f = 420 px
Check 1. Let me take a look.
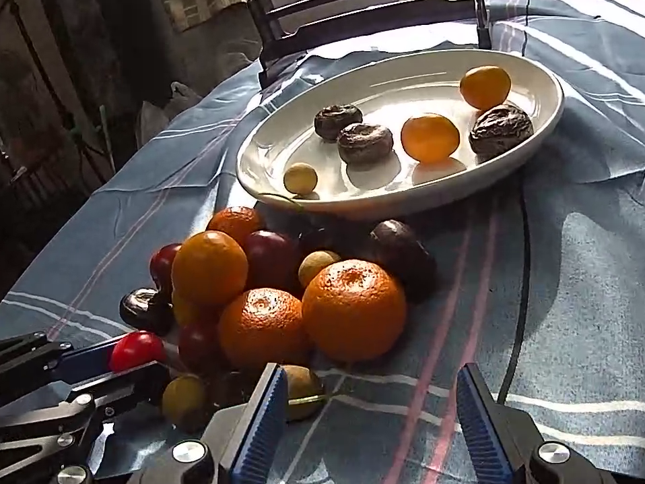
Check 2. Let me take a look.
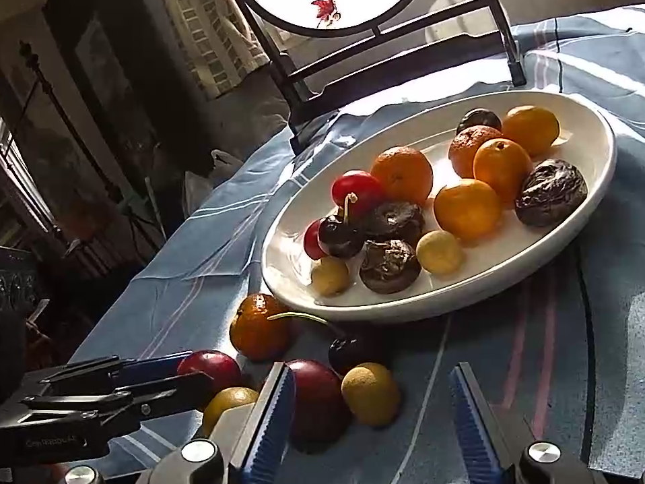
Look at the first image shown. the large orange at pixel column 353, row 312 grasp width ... 0.045 meters
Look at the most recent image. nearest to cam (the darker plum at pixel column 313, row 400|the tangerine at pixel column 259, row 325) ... the darker plum
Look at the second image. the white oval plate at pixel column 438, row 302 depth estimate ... 0.178 meters
